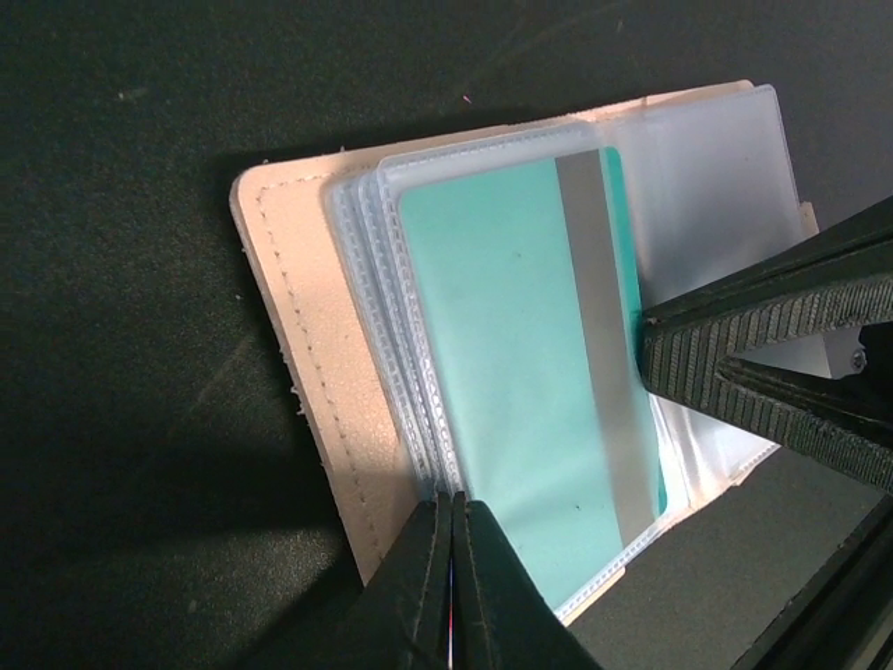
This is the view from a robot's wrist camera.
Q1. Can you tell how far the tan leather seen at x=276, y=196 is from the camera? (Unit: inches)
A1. Approximately 3 inches.

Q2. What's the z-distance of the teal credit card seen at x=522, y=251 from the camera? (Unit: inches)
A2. About 4 inches.

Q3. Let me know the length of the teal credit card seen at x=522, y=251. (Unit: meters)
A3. 0.08 meters end to end.

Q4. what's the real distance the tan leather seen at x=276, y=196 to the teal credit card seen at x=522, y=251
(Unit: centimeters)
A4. About 5 centimeters apart.

